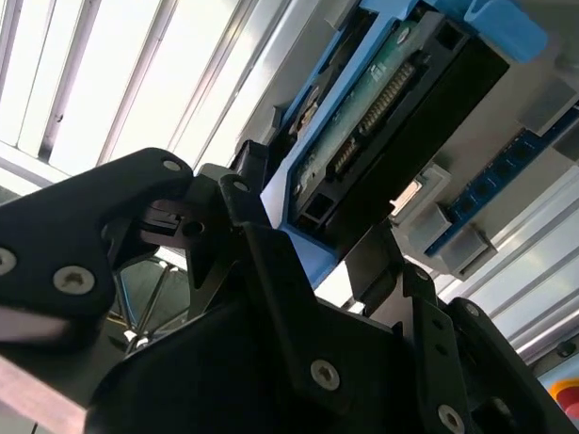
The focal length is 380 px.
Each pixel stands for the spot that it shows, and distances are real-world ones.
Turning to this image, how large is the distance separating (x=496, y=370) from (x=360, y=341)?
4.1 centimetres

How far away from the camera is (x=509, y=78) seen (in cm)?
22.9

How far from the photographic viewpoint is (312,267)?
115mm

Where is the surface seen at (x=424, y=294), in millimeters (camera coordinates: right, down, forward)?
(40, 23, 112)

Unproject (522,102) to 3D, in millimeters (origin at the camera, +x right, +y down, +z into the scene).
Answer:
(149, -73, 236)

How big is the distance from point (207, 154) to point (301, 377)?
0.232m

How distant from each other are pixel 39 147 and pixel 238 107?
0.504 ft

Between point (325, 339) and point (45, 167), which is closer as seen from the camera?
point (325, 339)

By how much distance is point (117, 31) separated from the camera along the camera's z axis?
23.0 centimetres

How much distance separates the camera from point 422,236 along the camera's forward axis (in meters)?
0.278

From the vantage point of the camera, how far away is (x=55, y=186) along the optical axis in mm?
78

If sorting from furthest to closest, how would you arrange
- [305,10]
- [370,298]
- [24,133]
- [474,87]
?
[24,133] > [305,10] > [370,298] > [474,87]

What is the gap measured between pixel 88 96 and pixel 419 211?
24.5 centimetres

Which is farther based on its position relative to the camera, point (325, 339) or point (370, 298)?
point (370, 298)

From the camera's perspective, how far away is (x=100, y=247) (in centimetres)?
7.1

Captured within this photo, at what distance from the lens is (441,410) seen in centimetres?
6.9

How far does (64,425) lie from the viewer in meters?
0.057

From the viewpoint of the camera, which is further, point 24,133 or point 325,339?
point 24,133

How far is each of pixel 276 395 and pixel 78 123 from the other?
0.266 metres

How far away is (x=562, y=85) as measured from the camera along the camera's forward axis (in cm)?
22.2

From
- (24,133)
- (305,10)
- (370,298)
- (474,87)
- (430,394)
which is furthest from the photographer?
(24,133)

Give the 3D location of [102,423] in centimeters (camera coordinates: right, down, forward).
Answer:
(-2.6, 2.9, 5.1)

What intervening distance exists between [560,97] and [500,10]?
0.611ft
